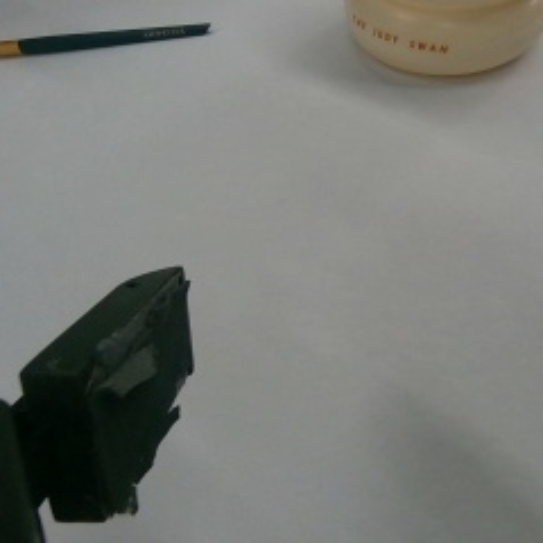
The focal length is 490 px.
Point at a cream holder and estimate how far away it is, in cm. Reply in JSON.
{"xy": [428, 37], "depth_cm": 21.9}
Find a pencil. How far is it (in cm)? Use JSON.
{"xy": [73, 41], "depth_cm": 27.9}
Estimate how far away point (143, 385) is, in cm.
7.6
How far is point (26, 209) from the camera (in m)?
0.209
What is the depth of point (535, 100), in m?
0.227
